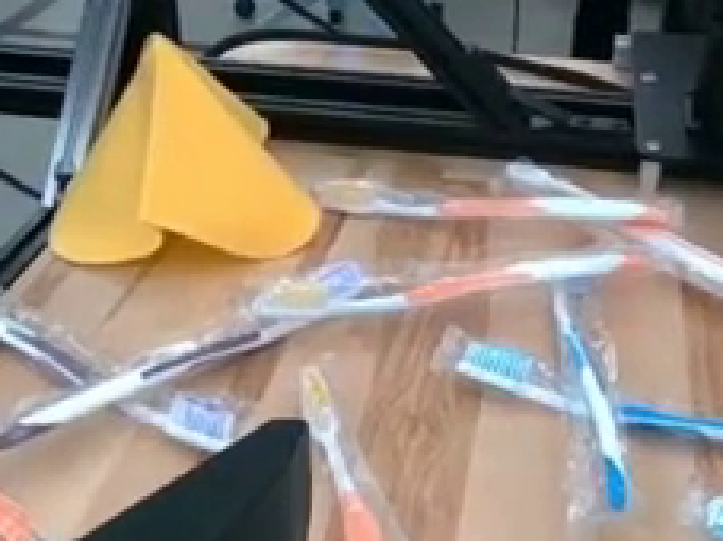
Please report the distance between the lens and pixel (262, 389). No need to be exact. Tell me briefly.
Pixel (262, 389) sits about 433 millimetres away.
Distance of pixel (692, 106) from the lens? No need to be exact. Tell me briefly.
I'd estimate 611 millimetres.
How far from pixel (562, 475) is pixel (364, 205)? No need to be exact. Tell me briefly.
I'd say 227 millimetres.
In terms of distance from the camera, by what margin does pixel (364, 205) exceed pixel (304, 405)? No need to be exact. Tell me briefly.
148 millimetres, approximately.
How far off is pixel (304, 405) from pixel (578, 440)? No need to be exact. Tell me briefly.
Roughly 111 millimetres in a straight line.
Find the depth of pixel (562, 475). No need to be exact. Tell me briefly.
It's 388 millimetres away.
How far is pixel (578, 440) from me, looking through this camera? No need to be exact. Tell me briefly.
Roughly 403 millimetres.
